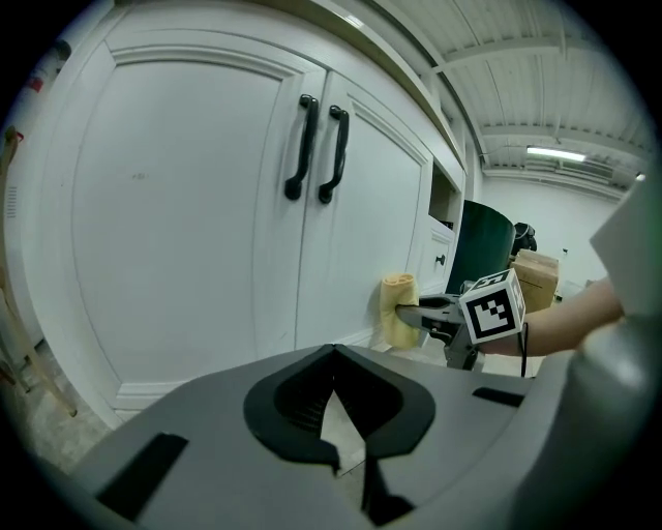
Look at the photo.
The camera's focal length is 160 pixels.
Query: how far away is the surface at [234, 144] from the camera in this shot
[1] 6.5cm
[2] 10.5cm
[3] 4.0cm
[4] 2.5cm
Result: [2]
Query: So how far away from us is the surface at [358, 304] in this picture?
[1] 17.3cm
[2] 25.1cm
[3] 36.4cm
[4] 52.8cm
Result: [2]
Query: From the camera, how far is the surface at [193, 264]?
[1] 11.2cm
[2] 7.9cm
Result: [1]
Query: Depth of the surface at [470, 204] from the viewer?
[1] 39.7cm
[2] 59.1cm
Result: [2]
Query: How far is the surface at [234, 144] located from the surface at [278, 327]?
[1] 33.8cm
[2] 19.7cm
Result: [2]
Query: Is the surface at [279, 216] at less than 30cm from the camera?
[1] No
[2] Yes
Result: [2]
